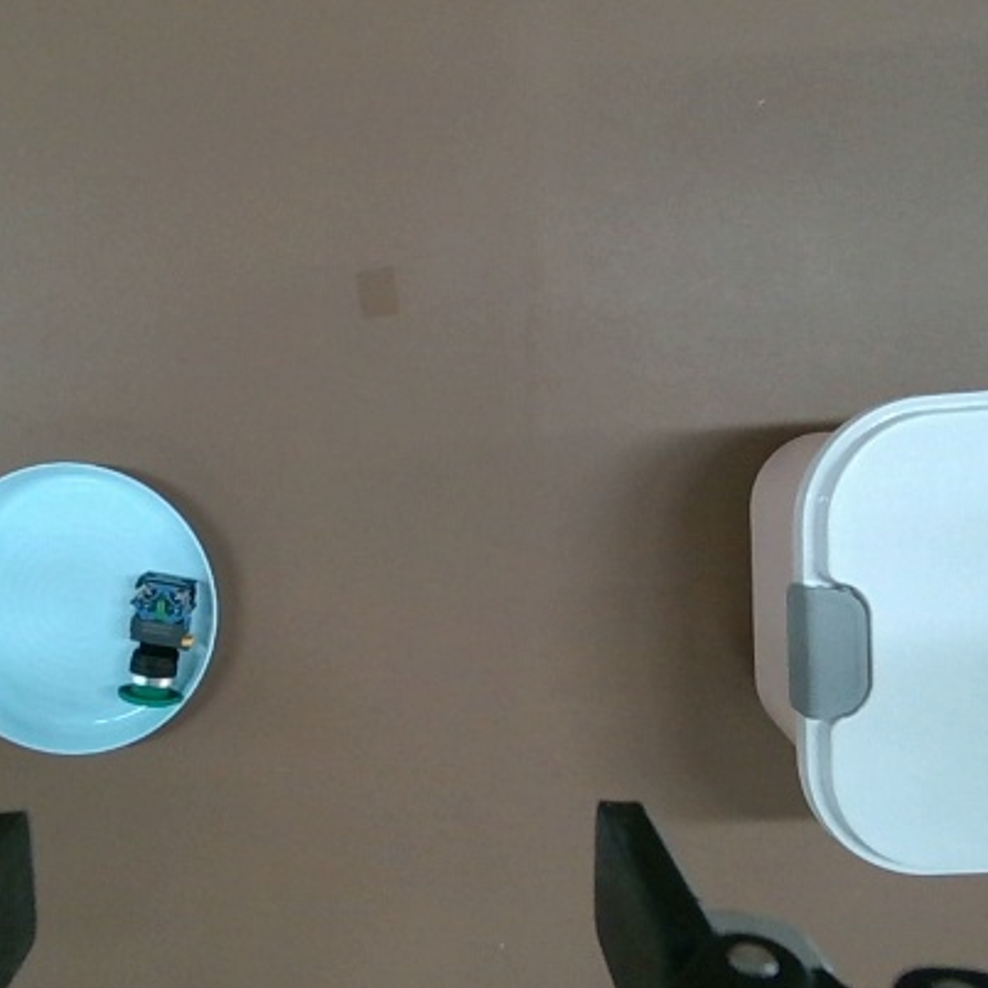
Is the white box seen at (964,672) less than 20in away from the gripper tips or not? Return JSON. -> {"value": true}
